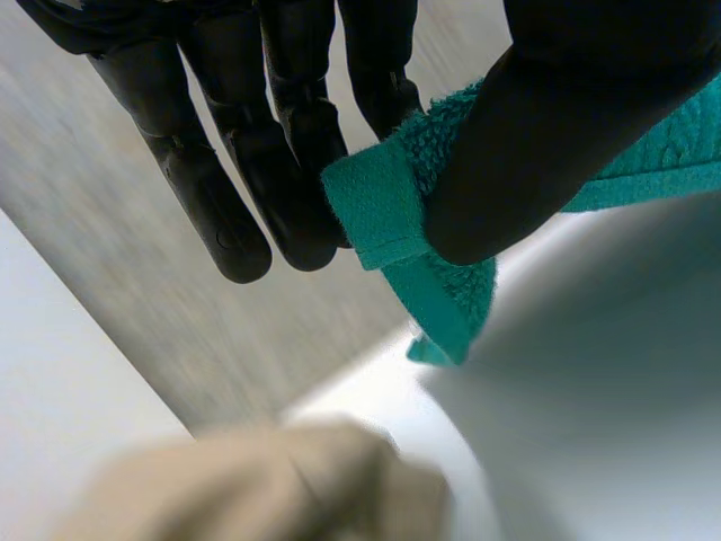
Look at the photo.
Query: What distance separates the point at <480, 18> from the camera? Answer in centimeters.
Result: 56.7 cm.
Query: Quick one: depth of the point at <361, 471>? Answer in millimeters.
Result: 250 mm.
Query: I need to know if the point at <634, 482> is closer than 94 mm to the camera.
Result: No.
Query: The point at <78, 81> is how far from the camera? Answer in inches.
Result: 20.6 in.
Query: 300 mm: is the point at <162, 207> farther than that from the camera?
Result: Yes.
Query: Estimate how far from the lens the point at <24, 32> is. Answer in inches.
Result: 20.0 in.
